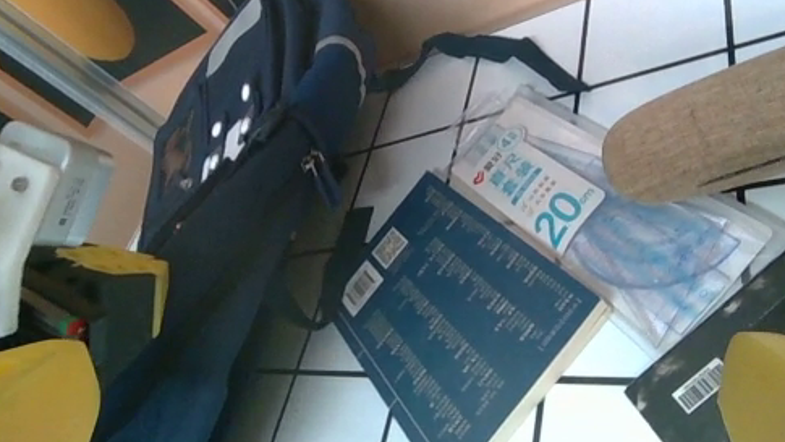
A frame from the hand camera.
If you cut the picture in two and binned the half without the part of the backpack at x=248, y=144, which half, left or right, did you bin? right
To bring the backpack at x=248, y=144 to the middle of the view, should the image content be dragged right or left? right
